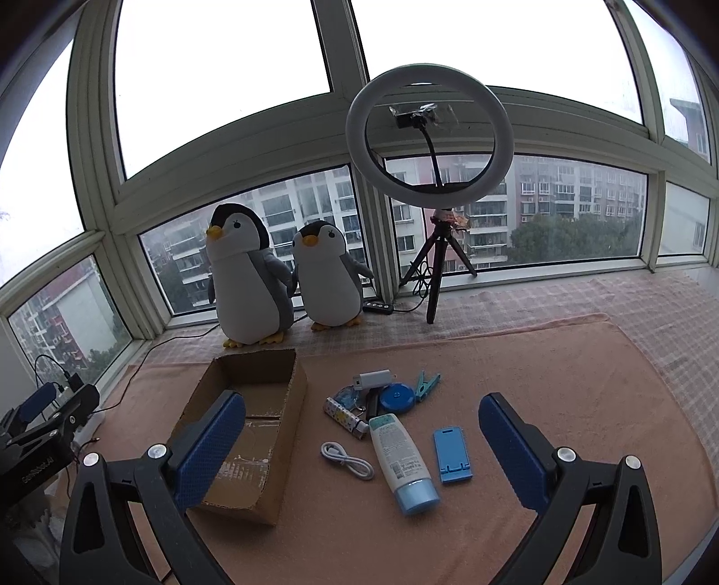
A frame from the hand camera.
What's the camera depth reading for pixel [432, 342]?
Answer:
It's about 48.3 cm away.
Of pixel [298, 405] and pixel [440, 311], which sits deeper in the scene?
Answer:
Pixel [440, 311] is deeper.
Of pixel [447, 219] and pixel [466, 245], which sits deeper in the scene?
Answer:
Pixel [466, 245] is more distant.
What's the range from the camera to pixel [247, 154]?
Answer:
Close to 45.3 cm.
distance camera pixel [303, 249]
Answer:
I'd estimate 50.9 cm.
